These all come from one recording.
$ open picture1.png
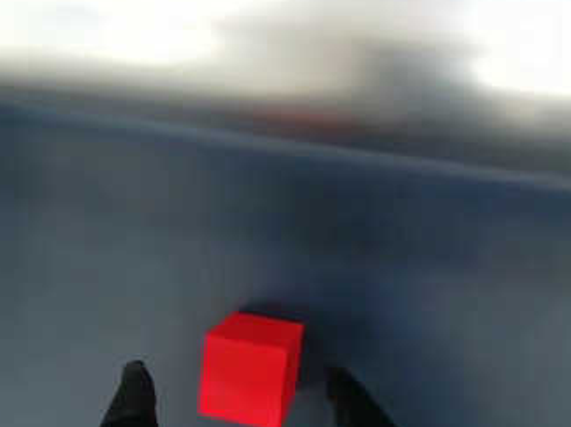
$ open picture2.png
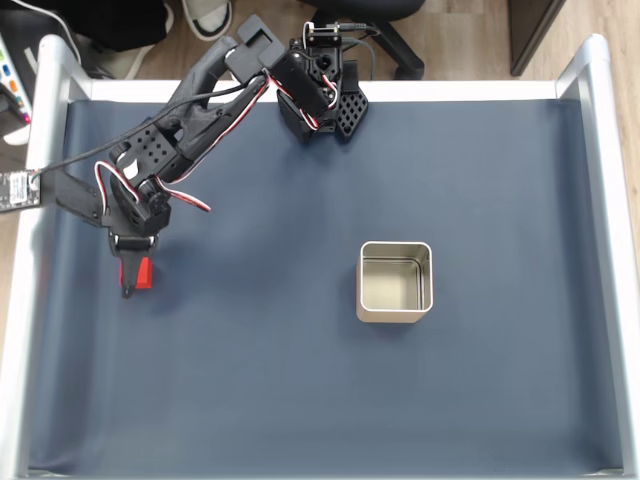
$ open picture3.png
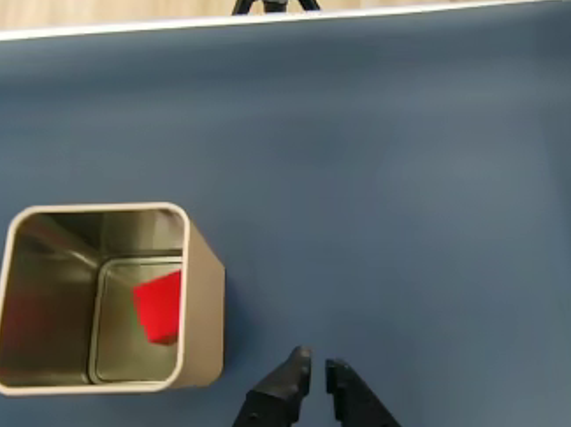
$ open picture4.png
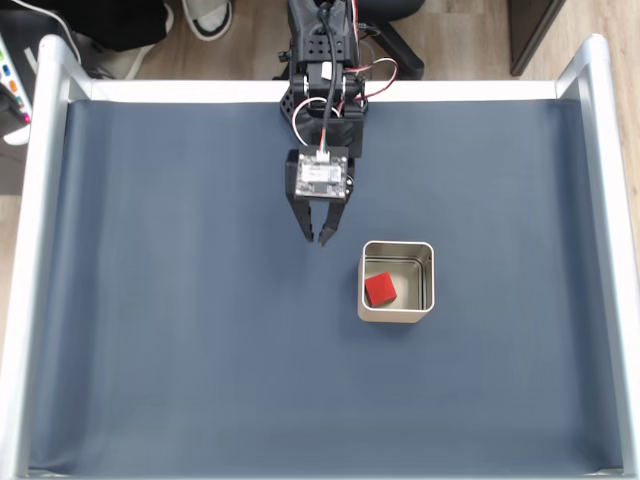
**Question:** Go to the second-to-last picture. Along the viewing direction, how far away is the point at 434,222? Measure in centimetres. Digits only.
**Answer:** 25

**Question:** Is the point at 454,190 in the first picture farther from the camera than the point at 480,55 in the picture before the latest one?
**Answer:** no

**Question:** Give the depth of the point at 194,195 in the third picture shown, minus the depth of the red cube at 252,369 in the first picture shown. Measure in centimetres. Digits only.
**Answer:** 13

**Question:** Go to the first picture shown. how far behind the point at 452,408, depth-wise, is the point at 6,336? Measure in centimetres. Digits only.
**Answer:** 4

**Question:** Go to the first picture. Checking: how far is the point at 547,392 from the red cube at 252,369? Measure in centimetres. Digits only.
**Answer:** 9

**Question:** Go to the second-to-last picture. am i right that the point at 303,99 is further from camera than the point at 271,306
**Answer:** yes

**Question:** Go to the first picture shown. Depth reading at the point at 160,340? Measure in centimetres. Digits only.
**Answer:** 16

